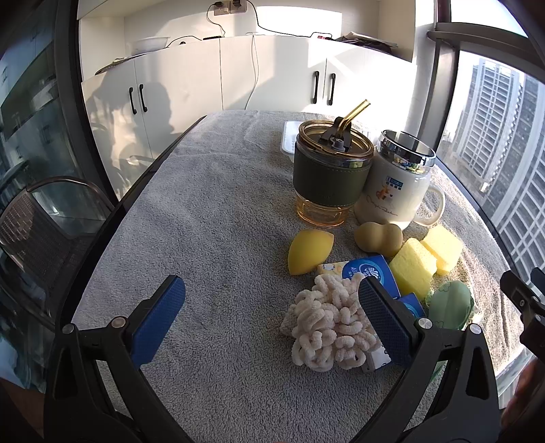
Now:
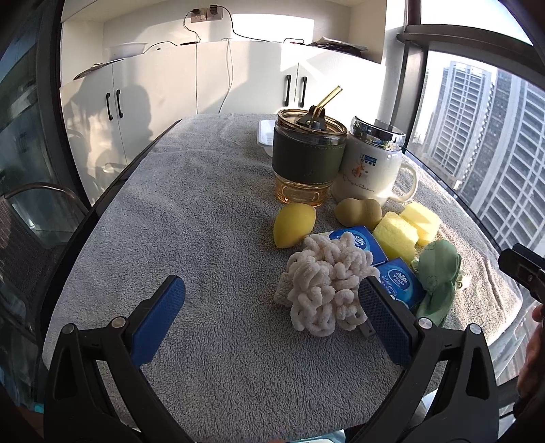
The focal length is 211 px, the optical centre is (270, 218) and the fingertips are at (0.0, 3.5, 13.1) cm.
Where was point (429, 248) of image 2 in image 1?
[444, 289]
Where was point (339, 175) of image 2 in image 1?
[363, 195]
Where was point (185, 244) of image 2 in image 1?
[199, 262]
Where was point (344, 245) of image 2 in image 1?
[354, 288]
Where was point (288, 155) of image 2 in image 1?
[309, 176]
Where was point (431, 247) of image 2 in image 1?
[445, 288]
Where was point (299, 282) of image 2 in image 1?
[303, 324]
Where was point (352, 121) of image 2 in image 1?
[380, 136]
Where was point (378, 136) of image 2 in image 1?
[406, 157]
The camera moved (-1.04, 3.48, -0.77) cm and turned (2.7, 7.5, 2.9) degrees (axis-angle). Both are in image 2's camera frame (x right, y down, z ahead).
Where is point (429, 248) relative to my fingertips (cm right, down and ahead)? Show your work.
In image 1: (444, 289)
Lens distortion: too large to triangulate
Estimated depth ≈ 15.6 cm
Right of the camera ≈ 15.1 cm
Down from the camera ≈ 2.9 cm
From the fingertips = (right, down, depth) - fingertips = (15.1, 2.9, 15.6) - (0.0, 3.5, 13.1) = (15.1, -0.6, 2.5) cm
Would the fingertips close on that exact spot? no
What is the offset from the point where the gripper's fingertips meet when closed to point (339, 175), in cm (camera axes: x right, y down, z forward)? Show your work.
In image 1: (363, 195)
Lens distortion: small
Without the rotation = (363, 195) rotated by (-2.7, -7.5, -2.9) degrees = (330, 202)
Parallax in y = 202 - 175 = 27 px
Pixels from centre = 202 - 218 = -16 px
Depth = (focal length × move down - pixels from centre × move ahead) / parallax = (211 × 3.48 - (-16) × (-0.77)) / 27 = (734.28 - 12.32) / 27 = 721.96 / 27 = 26.7 cm
Right of the camera ≈ 9.2 cm
Down from the camera ≈ -5.7 cm
From the fingertips = (right, down, depth) - fingertips = (9.2, -5.7, 26.7) - (0.0, 3.5, 13.1) = (9.2, -9.2, 13.6) cm
Would the fingertips close on that exact spot? no
